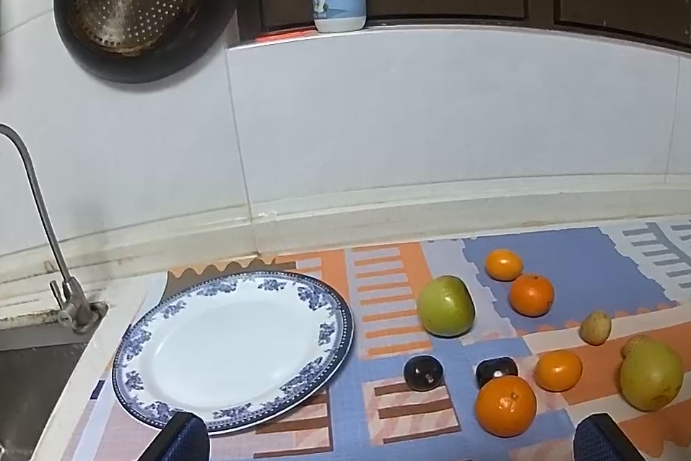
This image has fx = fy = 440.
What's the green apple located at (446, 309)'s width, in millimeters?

Approximately 45 millimeters.

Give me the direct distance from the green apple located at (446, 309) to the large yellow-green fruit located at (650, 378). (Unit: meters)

Approximately 0.165 meters.

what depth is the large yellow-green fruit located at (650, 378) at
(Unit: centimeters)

Approximately 26.3 centimeters.

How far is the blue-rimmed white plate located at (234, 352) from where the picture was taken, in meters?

Approximately 0.362 meters.

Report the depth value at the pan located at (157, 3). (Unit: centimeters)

Approximately 32.3 centimeters.

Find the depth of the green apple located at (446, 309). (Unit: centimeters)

Approximately 34.8 centimeters.

